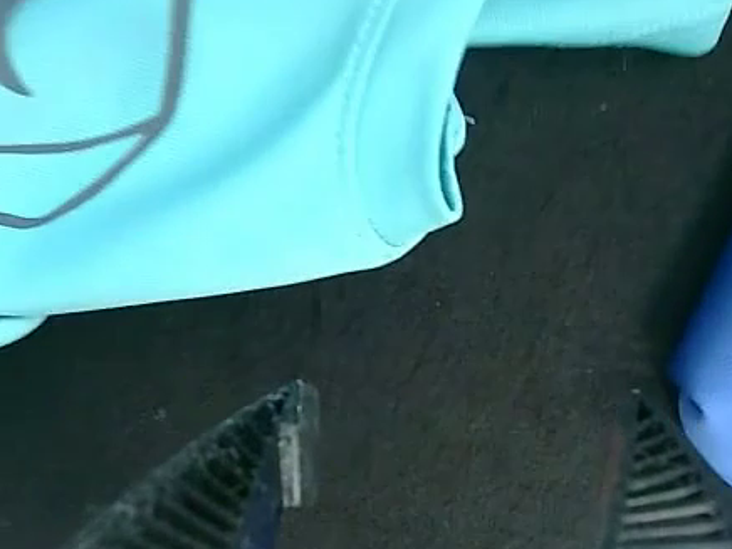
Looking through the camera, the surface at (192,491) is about 0.104 metres away.
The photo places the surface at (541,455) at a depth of 0.249 metres.
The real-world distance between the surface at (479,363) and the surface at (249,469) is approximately 0.142 metres.
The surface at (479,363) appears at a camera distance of 0.242 metres.
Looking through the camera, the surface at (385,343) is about 0.240 metres away.
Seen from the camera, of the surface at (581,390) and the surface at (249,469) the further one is the surface at (581,390).
